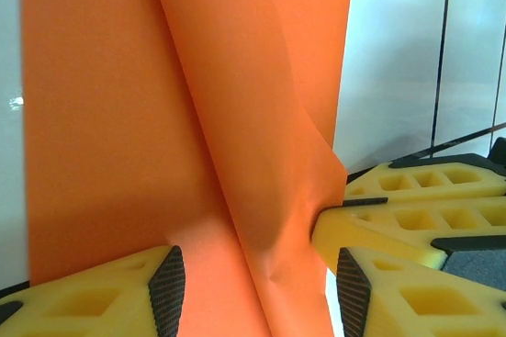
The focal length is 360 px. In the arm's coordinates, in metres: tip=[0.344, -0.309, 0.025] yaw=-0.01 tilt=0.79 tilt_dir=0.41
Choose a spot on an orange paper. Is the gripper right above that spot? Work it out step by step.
Orange paper: pixel (124, 181)
Where the gripper would land: (234, 248)
Error right in the image ≈ -0.027 m
Error up in the image ≈ 0.024 m
Image right, in the arm's axes = (cos(yaw), sin(yaw)) = (cos(-0.01), sin(-0.01)) = (1.000, -0.010)
Image up, in the arm's axes = (-sin(yaw), cos(yaw)) = (0.010, 1.000)
Move = error right × image right + error up × image up = -0.027 × (1.000, -0.010) + 0.024 × (0.010, 1.000) = (-0.027, 0.024) m
New position = tip + move = (0.344, -0.309) + (-0.027, 0.024) = (0.317, -0.285) m
Length of the move = √((-0.027)² + 0.024²) = 0.036 m
Lined up (within 0.02 m)? 0.036 ≥ 0.02, so no
